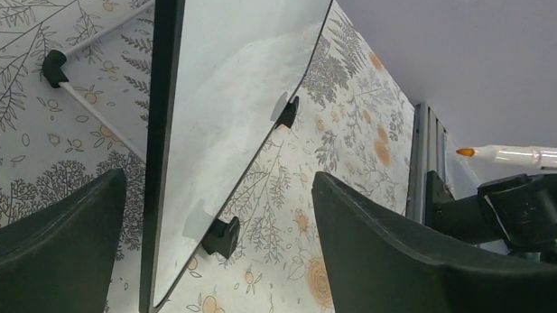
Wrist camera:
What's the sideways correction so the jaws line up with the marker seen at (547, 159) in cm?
14.0 to the right
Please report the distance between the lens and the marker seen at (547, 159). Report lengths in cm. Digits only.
16.4
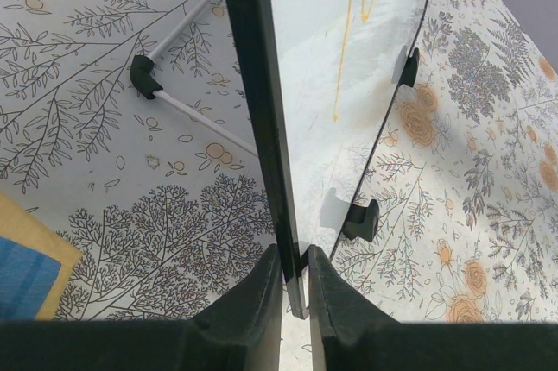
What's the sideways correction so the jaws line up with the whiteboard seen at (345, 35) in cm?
1.4 to the right
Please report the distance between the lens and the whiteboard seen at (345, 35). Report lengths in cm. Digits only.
10.3
